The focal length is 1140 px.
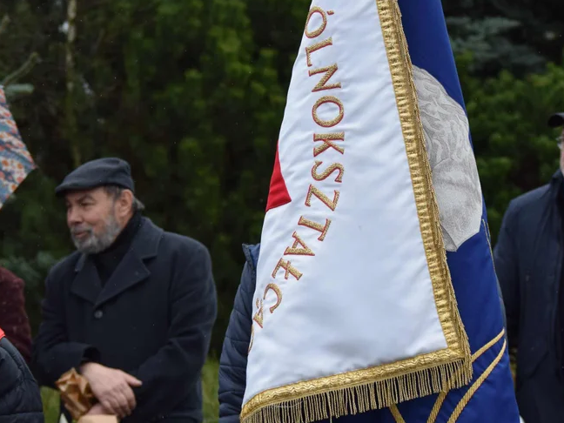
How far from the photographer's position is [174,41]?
9261 mm

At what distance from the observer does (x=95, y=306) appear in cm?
527

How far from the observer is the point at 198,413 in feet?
17.3

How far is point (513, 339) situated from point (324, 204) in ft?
9.12

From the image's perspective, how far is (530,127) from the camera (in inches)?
385

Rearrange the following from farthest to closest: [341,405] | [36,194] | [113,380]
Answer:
[36,194] → [113,380] → [341,405]

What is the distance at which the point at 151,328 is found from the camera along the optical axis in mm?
5239

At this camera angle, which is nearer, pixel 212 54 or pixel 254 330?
pixel 254 330

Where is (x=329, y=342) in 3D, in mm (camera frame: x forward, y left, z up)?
(2776, -115, -318)

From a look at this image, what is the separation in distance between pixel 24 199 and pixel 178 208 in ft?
3.97

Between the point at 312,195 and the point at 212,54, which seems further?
the point at 212,54

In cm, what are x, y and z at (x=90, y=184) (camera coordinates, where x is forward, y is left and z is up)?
(518, 87, 12)

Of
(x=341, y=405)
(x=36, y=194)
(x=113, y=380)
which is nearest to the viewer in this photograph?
(x=341, y=405)

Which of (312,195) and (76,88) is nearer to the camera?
(312,195)

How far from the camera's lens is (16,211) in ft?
30.2

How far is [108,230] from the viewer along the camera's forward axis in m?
5.29

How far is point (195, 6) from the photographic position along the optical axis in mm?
9183

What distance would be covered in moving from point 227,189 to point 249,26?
1473 millimetres

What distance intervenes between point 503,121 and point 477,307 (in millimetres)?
7206

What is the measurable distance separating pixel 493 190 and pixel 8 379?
6.92m

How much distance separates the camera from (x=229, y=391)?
125 inches

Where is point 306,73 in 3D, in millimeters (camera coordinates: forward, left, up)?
(2995, -65, 361)

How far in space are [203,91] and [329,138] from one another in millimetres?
6373
